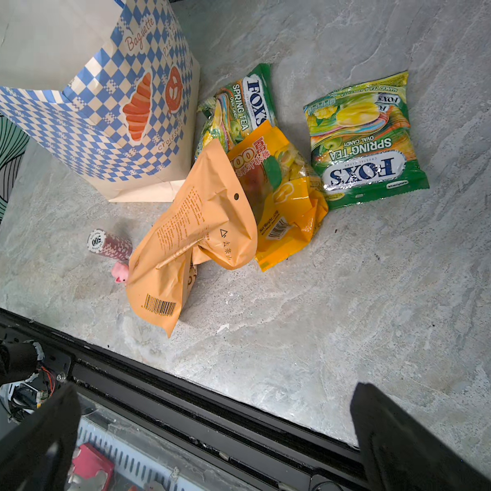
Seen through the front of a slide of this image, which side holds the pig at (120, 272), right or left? Left.
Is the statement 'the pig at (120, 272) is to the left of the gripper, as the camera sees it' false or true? True.
